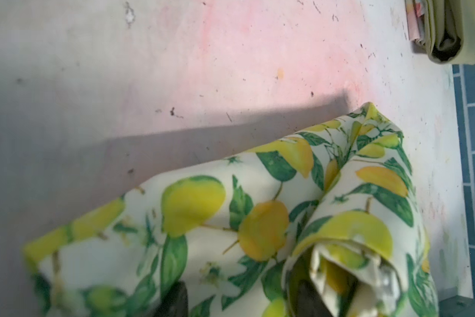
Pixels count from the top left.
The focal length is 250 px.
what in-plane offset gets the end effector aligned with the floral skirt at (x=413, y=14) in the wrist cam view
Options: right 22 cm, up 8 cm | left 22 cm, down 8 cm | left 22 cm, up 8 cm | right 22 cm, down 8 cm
right 22 cm, up 8 cm

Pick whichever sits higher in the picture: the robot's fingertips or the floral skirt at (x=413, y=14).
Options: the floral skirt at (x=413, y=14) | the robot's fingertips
the floral skirt at (x=413, y=14)

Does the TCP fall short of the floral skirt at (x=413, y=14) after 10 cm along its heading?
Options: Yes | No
Yes

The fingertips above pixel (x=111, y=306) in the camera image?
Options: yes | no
yes

